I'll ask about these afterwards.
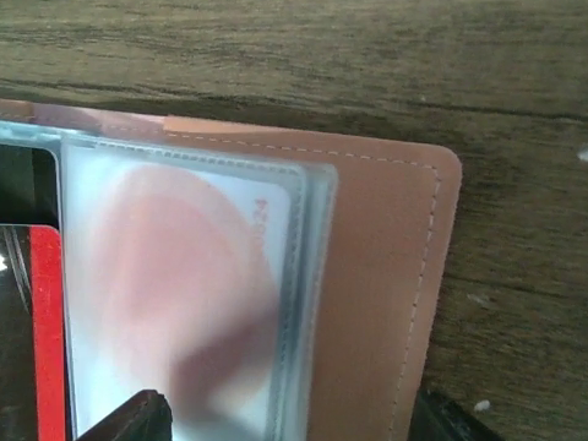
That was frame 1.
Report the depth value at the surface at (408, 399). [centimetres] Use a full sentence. Looking through the camera, the surface at (408, 399) is about 9.3 centimetres away.
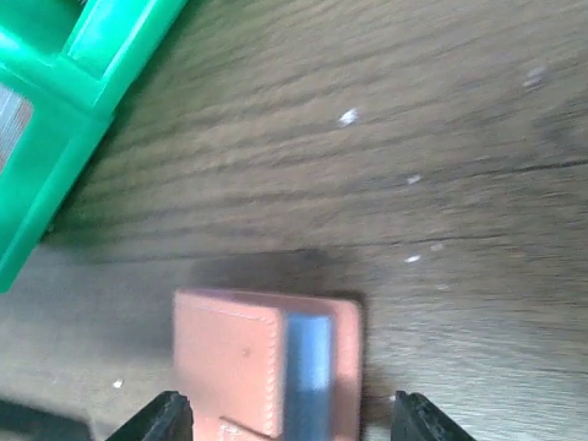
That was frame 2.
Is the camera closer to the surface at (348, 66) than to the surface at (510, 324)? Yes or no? no
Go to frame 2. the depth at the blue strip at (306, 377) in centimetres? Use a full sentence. The blue strip at (306, 377) has a depth from the camera of 16.1 centimetres.
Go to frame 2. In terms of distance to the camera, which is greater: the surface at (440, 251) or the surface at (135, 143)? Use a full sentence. Between the surface at (135, 143) and the surface at (440, 251), the one that lies farther from the camera is the surface at (135, 143).
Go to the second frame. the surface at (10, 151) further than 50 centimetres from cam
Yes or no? no
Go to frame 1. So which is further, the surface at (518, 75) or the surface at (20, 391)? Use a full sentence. Measured from the camera, the farther of the surface at (518, 75) and the surface at (20, 391) is the surface at (20, 391).
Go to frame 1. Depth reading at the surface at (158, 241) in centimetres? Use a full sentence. Along the camera's viewing axis, the surface at (158, 241) is 9.8 centimetres out.
